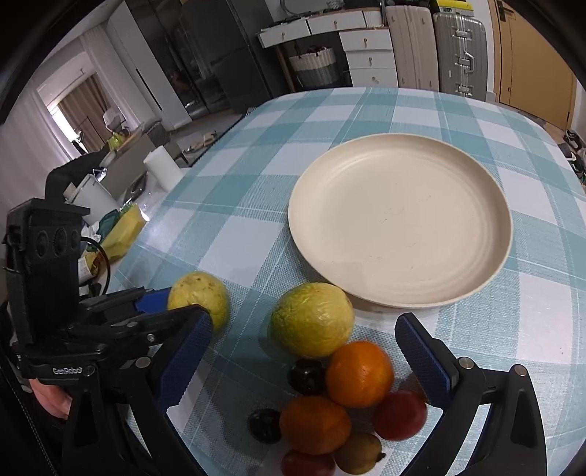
Is the point at (318, 172) in front of the point at (229, 70), as seen from the camera? Answer: yes
What's the front-to-back distance from the point at (131, 241) to the point at (129, 183), relative to the camera, in cm? Answer: approx. 39.6 centimeters
For the point at (421, 175) and the point at (268, 431), whose distance to the camera is larger? Answer: the point at (421, 175)
Between the point at (129, 183) and the point at (318, 172), what's the distance, in cm? Answer: approx. 112.7 centimeters
Please tell me the depth of the point at (213, 114) as seen from the camera. Give it in cm. Answer: approx. 223.4 centimeters
Please compute the straight-line distance between the point at (213, 114) and the point at (229, 70). Give it in cm. Answer: approx. 90.6 centimeters
Length of the straight line joining the point at (268, 431) and the point at (421, 175), in cm? Answer: approx. 25.4 centimeters
